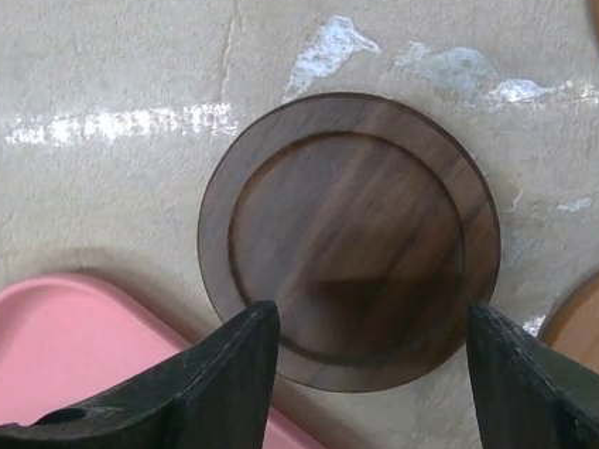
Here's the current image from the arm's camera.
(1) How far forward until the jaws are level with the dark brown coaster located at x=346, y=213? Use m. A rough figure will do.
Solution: Approx. 0.03m.
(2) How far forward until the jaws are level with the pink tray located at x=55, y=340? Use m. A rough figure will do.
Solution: Approx. 0.01m.
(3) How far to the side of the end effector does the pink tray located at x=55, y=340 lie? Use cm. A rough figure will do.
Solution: 10cm to the left.
